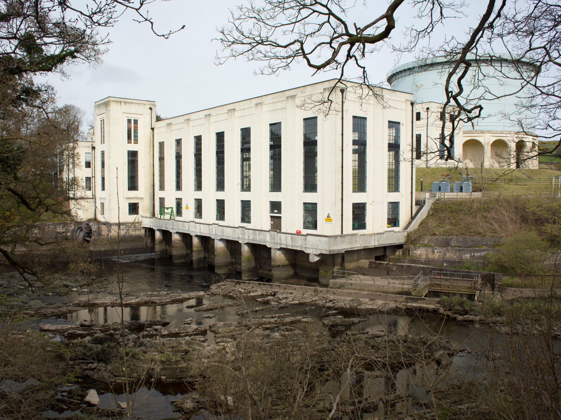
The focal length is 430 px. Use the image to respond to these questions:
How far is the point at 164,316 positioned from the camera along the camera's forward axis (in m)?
22.9

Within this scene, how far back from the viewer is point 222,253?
3578cm

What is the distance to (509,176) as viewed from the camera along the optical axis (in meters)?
37.8

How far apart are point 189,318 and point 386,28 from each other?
1923cm

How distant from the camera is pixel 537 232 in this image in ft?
90.8

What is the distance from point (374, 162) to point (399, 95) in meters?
5.62

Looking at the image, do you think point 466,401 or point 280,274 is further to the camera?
point 280,274

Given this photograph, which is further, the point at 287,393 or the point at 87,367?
the point at 87,367

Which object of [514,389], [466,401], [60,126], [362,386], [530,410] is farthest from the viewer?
[60,126]

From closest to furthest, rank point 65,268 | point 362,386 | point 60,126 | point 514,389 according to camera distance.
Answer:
point 514,389, point 362,386, point 60,126, point 65,268

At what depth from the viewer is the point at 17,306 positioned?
23320 mm

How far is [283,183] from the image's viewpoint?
103ft

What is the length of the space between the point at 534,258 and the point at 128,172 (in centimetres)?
4107

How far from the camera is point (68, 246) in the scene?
17615 mm

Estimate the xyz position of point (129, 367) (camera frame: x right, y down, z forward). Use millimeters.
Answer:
(-5127, 5387, 14463)

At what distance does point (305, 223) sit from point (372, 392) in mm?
18415

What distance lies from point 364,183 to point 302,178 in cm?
436

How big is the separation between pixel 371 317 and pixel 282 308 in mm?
4868

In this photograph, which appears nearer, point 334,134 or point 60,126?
point 60,126

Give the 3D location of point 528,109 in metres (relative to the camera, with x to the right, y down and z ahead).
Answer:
(4.80, -1.94, 8.33)

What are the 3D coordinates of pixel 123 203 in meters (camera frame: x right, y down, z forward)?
(-17.77, -0.69, 48.10)

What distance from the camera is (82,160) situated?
54.7 m

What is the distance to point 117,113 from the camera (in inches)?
1894
